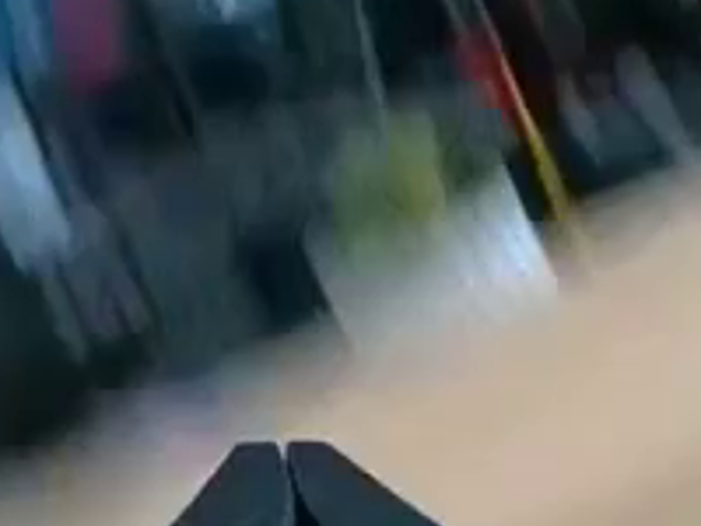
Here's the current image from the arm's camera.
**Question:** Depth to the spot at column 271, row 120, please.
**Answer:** Approximately 2.94 m

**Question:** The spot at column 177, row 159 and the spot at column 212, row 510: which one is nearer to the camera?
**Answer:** The spot at column 212, row 510

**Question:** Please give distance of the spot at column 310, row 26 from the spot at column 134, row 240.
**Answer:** Approximately 0.72 m

